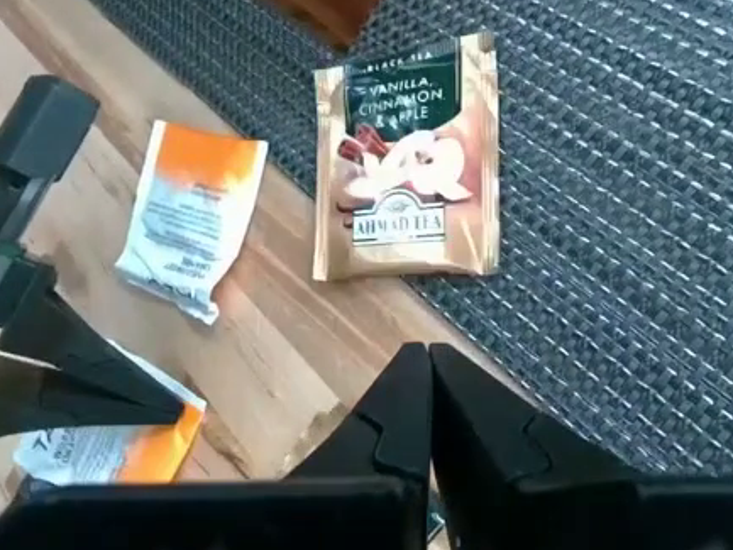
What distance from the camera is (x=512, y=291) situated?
16.4cm

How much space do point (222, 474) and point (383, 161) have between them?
13.3 centimetres

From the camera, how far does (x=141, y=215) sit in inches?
9.61

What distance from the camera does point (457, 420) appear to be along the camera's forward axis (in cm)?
7.8

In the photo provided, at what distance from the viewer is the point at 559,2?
0.163 meters

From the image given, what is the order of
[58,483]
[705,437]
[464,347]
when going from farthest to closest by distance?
[58,483], [464,347], [705,437]

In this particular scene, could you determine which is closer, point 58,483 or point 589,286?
point 589,286

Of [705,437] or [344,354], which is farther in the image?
[344,354]

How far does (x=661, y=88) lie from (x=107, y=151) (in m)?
0.237

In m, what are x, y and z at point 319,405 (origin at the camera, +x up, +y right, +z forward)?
(-0.046, -0.017, 0.195)

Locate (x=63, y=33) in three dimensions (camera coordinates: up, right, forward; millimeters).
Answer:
(128, -160, 293)

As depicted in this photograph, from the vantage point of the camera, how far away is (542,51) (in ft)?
0.541

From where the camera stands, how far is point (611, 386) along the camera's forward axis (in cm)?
14.8

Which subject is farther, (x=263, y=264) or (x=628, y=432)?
(x=263, y=264)

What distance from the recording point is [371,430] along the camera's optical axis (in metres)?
0.069

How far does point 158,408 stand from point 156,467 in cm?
2.7

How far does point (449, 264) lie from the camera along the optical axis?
170 mm

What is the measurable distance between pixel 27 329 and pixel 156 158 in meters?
0.092

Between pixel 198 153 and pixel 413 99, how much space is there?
0.098 m

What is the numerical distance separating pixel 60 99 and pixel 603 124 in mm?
162

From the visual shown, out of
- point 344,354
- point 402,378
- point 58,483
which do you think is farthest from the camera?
point 58,483

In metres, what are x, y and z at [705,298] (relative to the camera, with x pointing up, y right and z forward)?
(-0.006, 0.087, 0.138)

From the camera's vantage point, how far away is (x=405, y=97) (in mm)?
183
